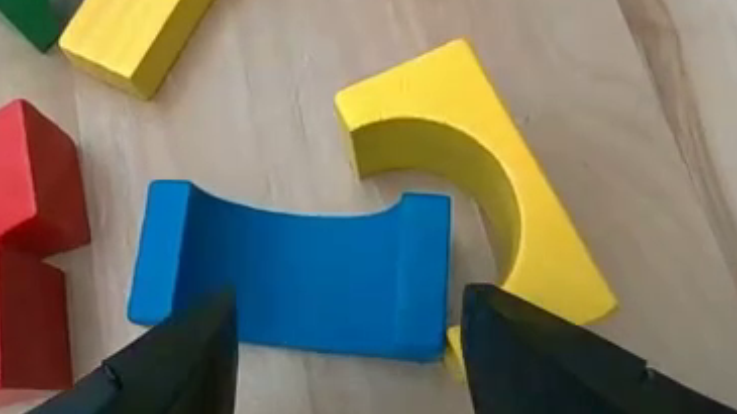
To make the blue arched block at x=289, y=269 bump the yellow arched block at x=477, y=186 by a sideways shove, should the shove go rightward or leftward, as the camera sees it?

rightward

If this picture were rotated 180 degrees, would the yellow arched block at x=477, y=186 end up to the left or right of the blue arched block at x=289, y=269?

left

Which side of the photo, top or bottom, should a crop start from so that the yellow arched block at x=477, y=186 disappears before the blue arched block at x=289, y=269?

top

